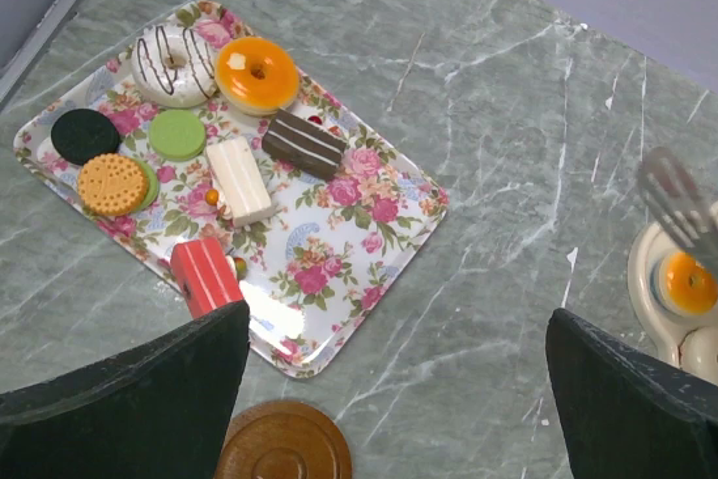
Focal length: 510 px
Operator: The floral tray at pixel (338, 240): still ahead of the fingertips after they advance 4 inches in the direction they face? Return a boolean.
Robot: True
Operator: By how much should the gripper move forward to bring its tips level with the orange doughnut at pixel (256, 76)? Answer in inches. Digits only.
Robot: 12.4
Operator: gap between jaw tips and the chocolate slice at pixel (292, 140)? Answer in inches. Digits only.
Robot: 12.5
Operator: Please say if the floral tray is on the left or right of the tool.
Robot: left
Operator: Is the orange doughnut at pixel (256, 76) positioned to the left or right of the gripper in this frame?
Robot: left
